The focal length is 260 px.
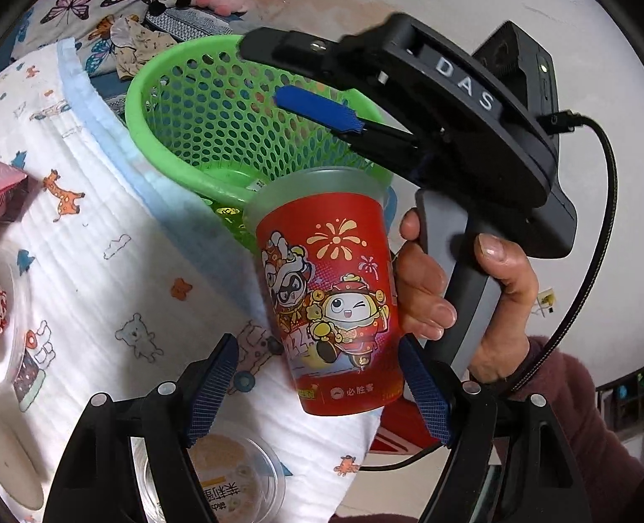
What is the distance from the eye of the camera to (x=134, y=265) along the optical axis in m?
0.12

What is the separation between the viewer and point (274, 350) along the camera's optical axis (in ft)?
0.47

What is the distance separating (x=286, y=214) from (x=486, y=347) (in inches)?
5.54

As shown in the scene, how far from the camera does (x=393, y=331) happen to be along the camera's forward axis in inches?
4.63

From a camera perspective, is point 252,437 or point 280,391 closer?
point 252,437

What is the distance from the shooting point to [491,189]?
0.09 m

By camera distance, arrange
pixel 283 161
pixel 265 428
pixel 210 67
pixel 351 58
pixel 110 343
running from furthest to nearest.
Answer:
pixel 283 161, pixel 210 67, pixel 265 428, pixel 110 343, pixel 351 58

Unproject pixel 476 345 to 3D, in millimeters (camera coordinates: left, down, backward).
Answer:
(-89, 47, -123)

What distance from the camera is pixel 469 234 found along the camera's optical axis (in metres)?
0.12

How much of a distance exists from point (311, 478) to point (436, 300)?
0.433 ft

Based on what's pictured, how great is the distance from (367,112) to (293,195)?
8.77 inches

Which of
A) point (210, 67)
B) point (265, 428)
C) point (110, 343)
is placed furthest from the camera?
point (210, 67)

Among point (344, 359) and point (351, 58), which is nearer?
point (351, 58)

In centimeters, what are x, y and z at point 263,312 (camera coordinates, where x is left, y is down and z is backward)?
(3.5, 3.1, -15.1)

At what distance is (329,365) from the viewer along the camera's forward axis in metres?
0.11

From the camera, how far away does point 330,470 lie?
127 millimetres

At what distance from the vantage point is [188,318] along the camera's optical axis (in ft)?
0.41

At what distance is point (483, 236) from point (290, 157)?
340 mm

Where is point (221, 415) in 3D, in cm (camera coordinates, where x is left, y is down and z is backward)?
(5.4, 8.2, -11.3)

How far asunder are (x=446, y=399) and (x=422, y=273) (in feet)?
0.24

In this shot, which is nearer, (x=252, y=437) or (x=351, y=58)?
(x=351, y=58)

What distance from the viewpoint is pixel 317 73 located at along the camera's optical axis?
8.8 cm

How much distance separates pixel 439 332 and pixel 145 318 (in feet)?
0.52
